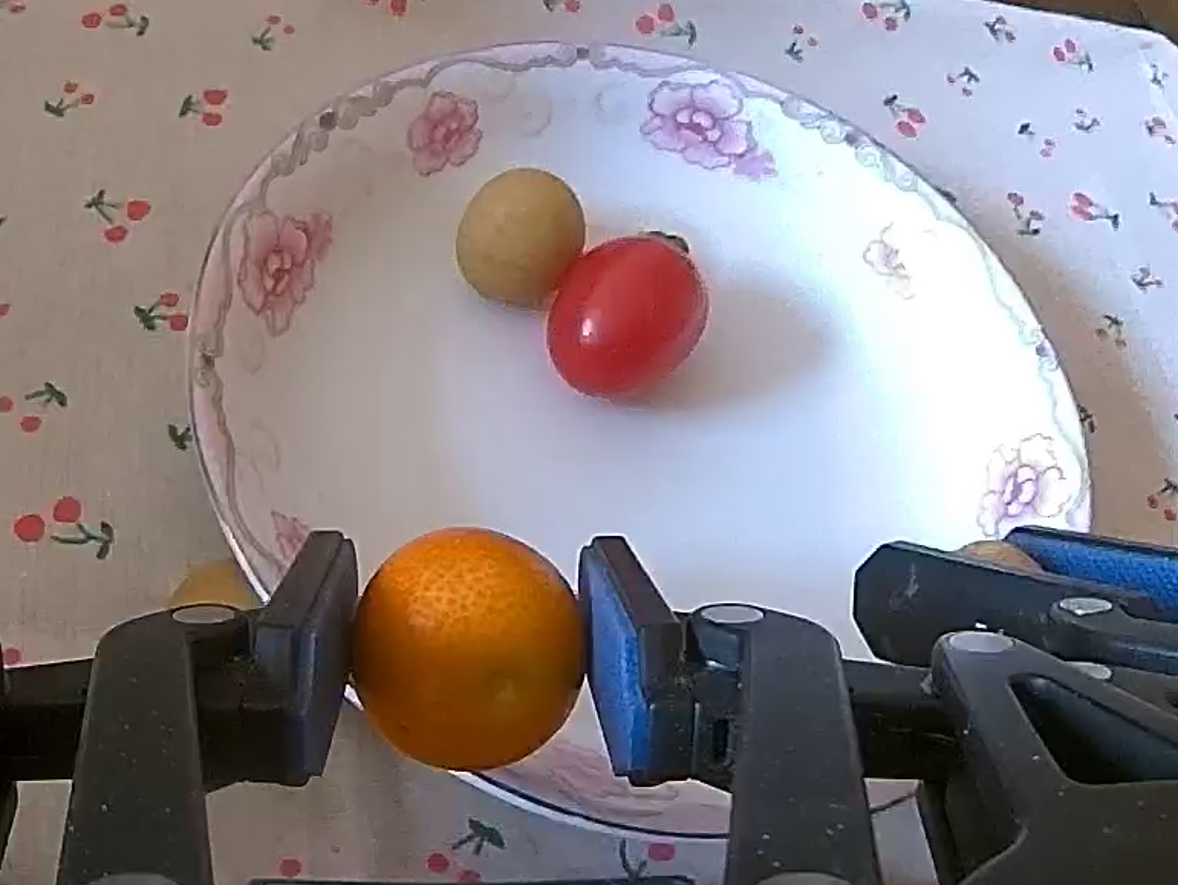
Question: A rangefinder aimed at the mandarin at (465, 637) accidentally measured the tan round fruit at (517, 236) instead. Is the resulting reading for the mandarin at (465, 637) too high or too low?
Answer: too high

Question: Which way must the camera pan, left or right, for the white floral plate at (874, 380) to arrive at the middle of the frame?
Answer: right

Question: With y measured upward from the image's bottom edge, which of the red tomato at (628, 311) or the mandarin at (465, 637) comes first when sorting by y ascending?
Answer: the mandarin

Question: If a depth map placed the mandarin at (465, 637) at the distance where the red tomato at (628, 311) really is, would the mapped distance for the mandarin at (465, 637) be too high or too low?
Answer: too high

Question: Sweeping your gaze up the frame from its lower edge, which would you notice first, the tan round fruit at (517, 236) or the mandarin at (465, 637)?
Answer: the mandarin

